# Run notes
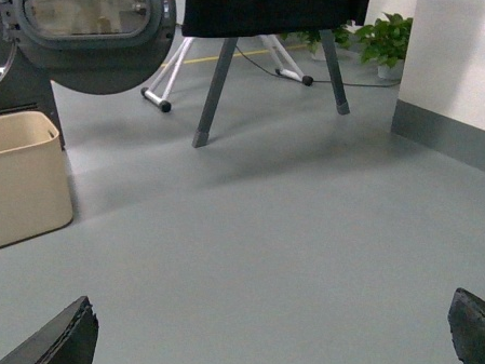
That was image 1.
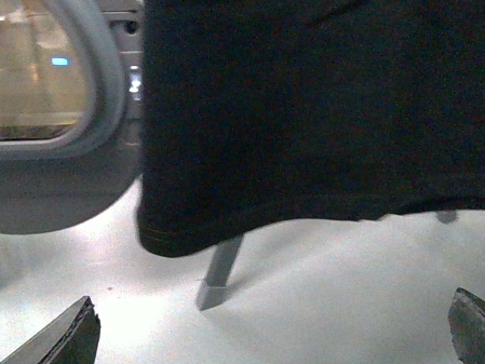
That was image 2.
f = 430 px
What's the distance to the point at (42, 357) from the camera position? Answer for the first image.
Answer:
Estimated at 2.9 inches.
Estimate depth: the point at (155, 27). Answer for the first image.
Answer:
I'd say 40.8 inches.
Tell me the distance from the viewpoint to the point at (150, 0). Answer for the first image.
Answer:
Roughly 40.0 inches from the viewpoint.
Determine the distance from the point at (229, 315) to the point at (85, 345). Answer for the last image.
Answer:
Roughly 29.1 inches in a straight line.
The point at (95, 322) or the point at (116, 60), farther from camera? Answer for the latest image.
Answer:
It's the point at (116, 60).
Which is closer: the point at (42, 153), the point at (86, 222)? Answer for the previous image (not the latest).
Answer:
the point at (42, 153)
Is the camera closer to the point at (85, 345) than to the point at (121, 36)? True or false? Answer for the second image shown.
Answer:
True.
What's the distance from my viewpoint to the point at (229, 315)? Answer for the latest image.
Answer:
Looks like 31.3 inches.
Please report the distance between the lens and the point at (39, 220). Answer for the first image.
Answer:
The camera is 38.8 inches from the point at (39, 220).
